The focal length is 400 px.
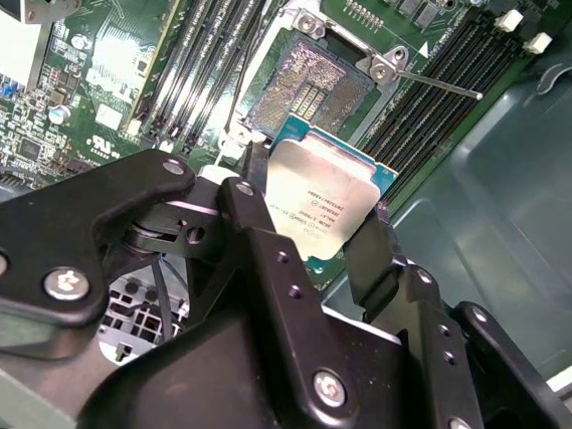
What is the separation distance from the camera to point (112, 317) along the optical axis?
0.960ft

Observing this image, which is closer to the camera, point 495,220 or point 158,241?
point 158,241

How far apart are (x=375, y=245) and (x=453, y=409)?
72 mm

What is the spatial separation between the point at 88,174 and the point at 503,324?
6.23 inches

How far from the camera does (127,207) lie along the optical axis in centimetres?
8.4

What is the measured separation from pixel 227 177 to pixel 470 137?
17.9 cm

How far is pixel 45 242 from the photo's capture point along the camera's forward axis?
2.55 inches

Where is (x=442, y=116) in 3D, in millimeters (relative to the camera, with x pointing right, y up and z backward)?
(90, 56, -228)

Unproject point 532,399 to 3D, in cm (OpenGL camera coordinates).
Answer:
(5.5, -4.2, -8.8)

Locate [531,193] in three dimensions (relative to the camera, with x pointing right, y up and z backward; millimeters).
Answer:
(110, 9, -178)

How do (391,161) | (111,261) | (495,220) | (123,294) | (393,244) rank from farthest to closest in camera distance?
1. (123,294)
2. (391,161)
3. (495,220)
4. (393,244)
5. (111,261)

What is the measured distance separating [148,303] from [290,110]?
0.180 metres

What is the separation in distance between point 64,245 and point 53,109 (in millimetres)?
201

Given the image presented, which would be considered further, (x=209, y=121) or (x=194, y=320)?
(x=209, y=121)

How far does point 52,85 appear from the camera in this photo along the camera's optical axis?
222 mm

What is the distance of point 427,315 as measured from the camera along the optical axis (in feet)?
0.319

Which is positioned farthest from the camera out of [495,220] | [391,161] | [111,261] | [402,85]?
[391,161]

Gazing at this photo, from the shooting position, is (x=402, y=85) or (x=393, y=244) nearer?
(x=393, y=244)

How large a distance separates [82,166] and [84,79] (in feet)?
0.181

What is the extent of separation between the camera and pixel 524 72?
0.710 feet

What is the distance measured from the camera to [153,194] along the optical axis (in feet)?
0.302

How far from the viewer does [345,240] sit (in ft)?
0.506

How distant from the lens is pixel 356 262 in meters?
0.147
